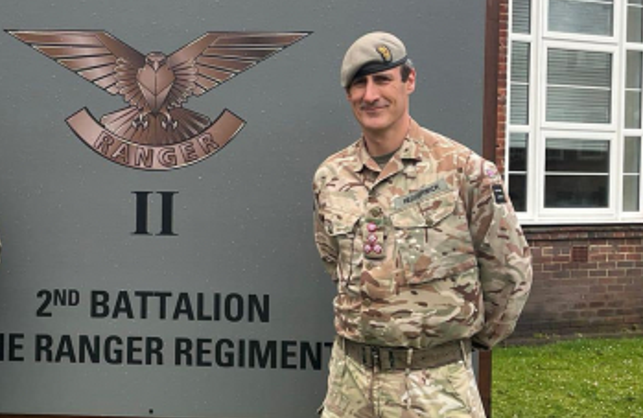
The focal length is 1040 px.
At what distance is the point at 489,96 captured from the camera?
3.60m

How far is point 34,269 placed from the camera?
11.7 ft

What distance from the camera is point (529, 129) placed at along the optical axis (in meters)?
10.2

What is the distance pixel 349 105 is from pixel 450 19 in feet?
1.45

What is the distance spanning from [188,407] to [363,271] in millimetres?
1052

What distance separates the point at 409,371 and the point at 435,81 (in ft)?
3.67

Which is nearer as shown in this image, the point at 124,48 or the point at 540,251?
the point at 124,48

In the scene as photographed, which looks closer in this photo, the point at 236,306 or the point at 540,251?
the point at 236,306

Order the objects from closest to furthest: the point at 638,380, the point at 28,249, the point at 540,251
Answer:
1. the point at 28,249
2. the point at 638,380
3. the point at 540,251

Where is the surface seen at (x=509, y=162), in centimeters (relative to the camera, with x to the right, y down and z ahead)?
(173, -44, 1021)

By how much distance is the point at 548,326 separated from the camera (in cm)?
1020

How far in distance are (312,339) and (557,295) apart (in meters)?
6.97

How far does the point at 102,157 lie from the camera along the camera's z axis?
3583 mm

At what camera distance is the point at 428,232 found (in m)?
2.93

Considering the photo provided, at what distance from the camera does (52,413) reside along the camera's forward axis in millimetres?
3592

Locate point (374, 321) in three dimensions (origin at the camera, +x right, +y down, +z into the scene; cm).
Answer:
(14, 31, 292)

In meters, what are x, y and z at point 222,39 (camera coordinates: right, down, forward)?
(-0.35, -0.59, 3.61)

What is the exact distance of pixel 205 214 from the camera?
3635 mm

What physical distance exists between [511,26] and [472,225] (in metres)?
7.32

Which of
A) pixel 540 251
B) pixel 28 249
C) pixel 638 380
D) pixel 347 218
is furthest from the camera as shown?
pixel 540 251

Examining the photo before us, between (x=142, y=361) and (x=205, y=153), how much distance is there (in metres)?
0.77

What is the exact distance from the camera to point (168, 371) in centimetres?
364
